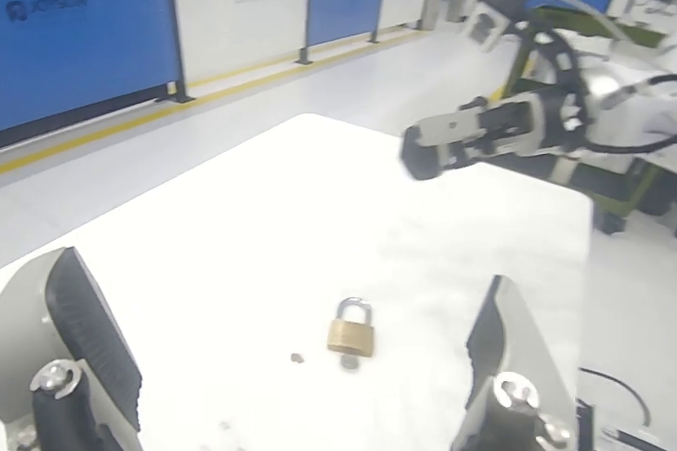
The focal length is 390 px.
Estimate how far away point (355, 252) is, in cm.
50.5
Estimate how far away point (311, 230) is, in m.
0.537
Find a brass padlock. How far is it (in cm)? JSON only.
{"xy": [346, 336], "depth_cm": 38.6}
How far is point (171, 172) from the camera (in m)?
1.914
